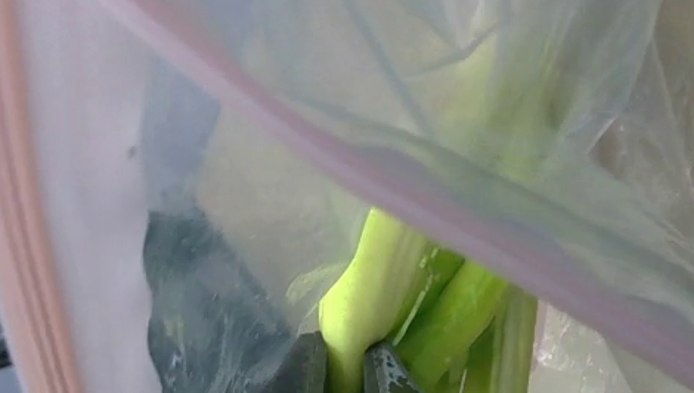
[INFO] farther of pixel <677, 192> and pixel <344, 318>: Pixel <677, 192>.
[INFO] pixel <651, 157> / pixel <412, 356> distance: 20.1 cm.
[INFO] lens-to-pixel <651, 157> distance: 27.8 cm.
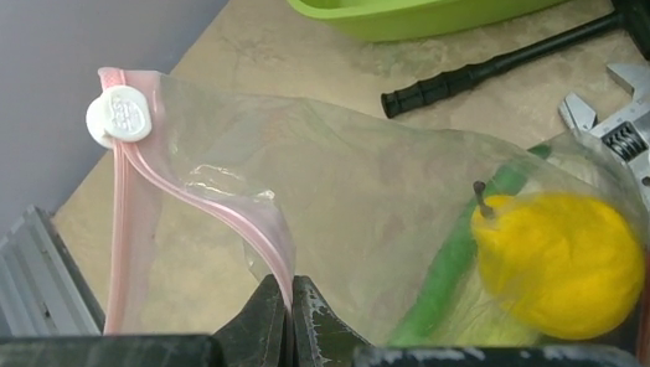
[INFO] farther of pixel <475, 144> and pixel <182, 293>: Pixel <182, 293>.
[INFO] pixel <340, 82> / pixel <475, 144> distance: 14.1 cm.
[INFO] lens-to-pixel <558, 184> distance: 33.4 cm.
